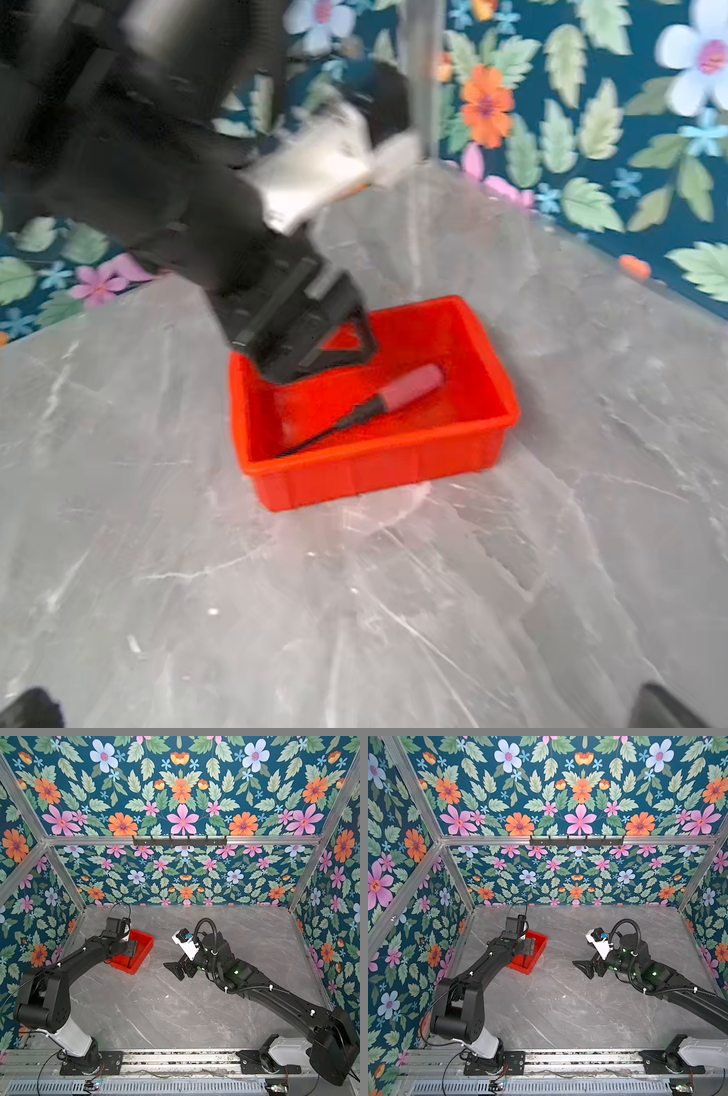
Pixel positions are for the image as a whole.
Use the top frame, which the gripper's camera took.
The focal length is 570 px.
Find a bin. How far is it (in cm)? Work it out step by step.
Position in the image: (375, 464)
Opposite edges: (230, 431), (508, 374)
Size in the image = √((508 - 230)² + (431 - 374)²) = 284 px
Real size ≈ 20.7 cm
Distance = focal length × real size / size in the image = 570 × 20.7 / 284 = 41.5 cm
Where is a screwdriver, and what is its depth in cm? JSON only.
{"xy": [375, 404], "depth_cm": 47.2}
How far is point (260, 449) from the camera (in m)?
0.433
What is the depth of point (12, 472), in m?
0.486
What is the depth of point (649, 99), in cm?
52.5
